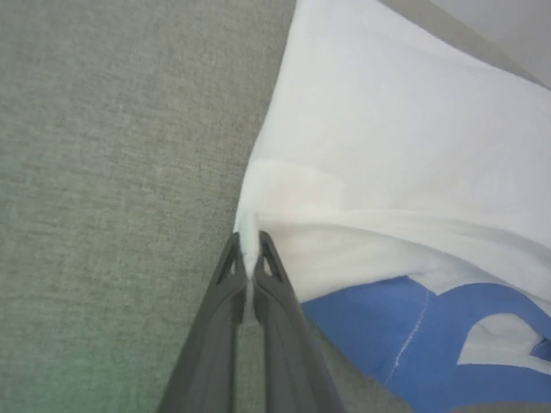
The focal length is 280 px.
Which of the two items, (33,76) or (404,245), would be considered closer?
(33,76)

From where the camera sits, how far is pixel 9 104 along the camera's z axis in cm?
9.2

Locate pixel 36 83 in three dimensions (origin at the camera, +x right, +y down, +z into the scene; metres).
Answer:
(-0.090, -0.046, 0.097)

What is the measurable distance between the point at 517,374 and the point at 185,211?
7.87 inches

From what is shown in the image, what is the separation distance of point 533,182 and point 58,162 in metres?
0.276

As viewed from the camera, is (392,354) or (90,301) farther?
(392,354)

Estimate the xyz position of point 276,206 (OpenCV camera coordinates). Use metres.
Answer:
(0.000, 0.000, 0.115)

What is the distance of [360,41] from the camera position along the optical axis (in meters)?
0.164

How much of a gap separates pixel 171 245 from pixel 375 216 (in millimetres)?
91

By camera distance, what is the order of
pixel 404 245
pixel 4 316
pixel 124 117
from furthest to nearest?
pixel 404 245 > pixel 124 117 > pixel 4 316

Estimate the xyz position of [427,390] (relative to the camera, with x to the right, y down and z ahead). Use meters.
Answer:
(0.064, 0.078, 0.122)

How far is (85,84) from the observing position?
0.342 ft

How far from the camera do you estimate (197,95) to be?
125 mm

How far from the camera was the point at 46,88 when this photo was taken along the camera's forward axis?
9.8 cm

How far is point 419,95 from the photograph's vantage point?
0.566ft

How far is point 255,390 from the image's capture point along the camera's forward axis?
0.104 meters

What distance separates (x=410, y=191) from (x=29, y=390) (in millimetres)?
175

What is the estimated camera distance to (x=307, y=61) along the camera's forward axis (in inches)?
5.78

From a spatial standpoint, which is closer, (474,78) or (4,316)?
(4,316)

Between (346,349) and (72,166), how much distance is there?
0.415 ft

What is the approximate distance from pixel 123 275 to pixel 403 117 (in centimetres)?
16.1

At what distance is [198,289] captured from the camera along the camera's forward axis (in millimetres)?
105

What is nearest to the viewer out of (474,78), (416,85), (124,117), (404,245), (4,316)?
(4,316)
